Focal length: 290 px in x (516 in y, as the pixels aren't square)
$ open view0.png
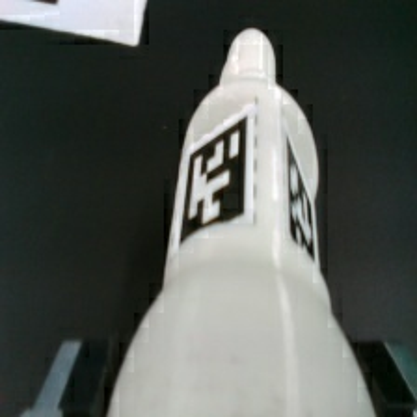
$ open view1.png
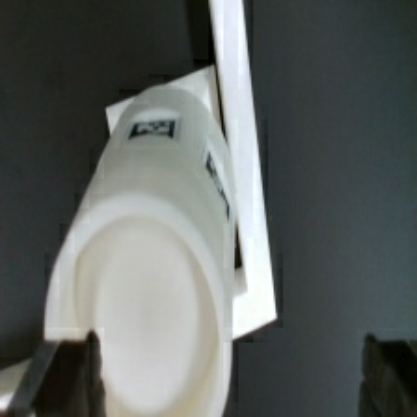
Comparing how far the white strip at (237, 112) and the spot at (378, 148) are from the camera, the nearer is the white strip at (237, 112).
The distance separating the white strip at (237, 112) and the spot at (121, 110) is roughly nine centimetres.
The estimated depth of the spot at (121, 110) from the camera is twenty-three centimetres.
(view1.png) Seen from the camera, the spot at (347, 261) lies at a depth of twenty-seven centimetres.
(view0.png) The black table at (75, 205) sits thirteen centimetres from the camera.
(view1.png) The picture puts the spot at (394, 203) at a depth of twenty-six centimetres.
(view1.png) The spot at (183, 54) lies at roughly twenty-three centimetres from the camera.
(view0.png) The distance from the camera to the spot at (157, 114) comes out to fifteen centimetres.
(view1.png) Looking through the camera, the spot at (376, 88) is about twenty-five centimetres away.
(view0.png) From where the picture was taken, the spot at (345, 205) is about fourteen centimetres away.
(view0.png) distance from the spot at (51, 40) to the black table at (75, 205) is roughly six centimetres
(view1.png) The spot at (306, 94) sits twenty-four centimetres from the camera.
